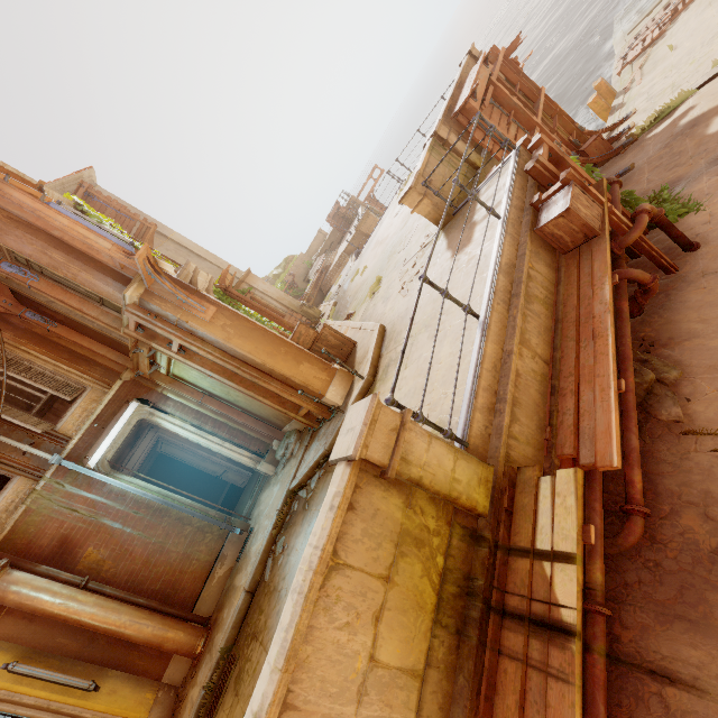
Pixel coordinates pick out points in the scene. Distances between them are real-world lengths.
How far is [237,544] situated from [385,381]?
19.3 feet

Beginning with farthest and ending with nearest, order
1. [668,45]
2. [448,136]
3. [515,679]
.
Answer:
1. [668,45]
2. [448,136]
3. [515,679]

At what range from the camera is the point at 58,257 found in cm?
650

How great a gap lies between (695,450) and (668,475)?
42cm

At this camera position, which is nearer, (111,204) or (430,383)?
(430,383)

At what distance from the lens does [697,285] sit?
5422 mm

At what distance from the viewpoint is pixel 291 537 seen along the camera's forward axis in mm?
6715

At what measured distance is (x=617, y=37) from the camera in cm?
2120

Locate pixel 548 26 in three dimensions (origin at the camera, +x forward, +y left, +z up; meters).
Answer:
(40.66, -21.41, 37.67)

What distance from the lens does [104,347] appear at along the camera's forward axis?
343 inches

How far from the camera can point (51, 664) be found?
6680 mm

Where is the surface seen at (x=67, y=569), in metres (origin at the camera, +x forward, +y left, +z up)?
(7.31, 5.93, -4.28)

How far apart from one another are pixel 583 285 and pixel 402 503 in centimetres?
390

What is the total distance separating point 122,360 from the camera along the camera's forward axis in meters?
8.77

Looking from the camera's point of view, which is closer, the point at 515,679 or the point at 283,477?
the point at 515,679

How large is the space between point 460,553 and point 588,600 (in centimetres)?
144

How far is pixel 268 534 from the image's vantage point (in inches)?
289

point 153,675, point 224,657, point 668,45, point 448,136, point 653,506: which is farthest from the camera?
point 668,45

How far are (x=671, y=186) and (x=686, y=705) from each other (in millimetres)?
8889

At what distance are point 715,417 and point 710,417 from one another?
0.12 ft

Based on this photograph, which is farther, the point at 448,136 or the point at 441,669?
the point at 448,136

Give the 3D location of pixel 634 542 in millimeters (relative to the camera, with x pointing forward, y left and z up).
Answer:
(3676, -2820, -1878)

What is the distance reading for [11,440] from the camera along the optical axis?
752cm
